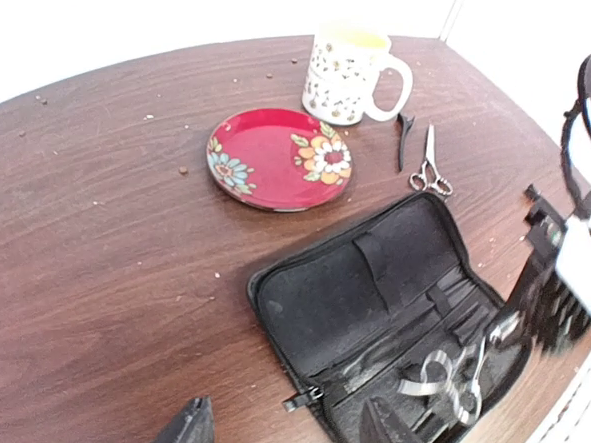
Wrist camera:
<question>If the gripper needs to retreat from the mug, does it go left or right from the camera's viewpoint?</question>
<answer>left</answer>
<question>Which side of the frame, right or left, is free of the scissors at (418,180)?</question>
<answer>left</answer>
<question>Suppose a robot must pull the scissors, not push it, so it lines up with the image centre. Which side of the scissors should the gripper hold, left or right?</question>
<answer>left</answer>
